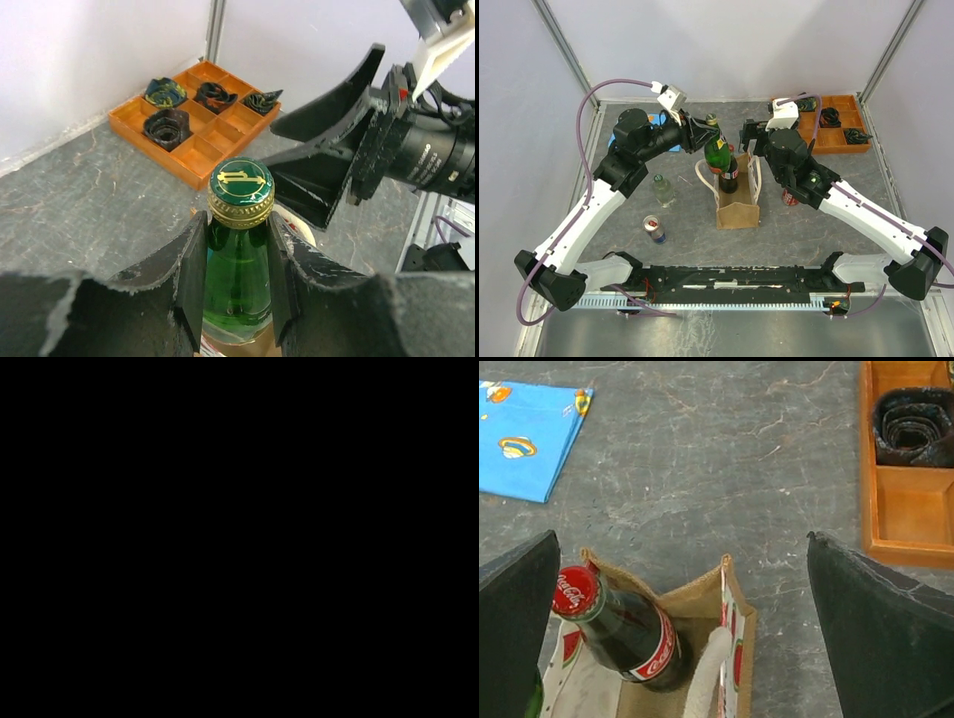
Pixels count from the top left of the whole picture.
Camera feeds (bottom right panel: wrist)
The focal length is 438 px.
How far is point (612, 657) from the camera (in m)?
0.28
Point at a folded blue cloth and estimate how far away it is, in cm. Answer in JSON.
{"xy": [483, 435], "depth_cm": 61.1}
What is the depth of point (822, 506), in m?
0.49
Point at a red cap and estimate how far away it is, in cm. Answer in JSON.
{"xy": [575, 590], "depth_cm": 22.4}
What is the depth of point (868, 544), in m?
0.43
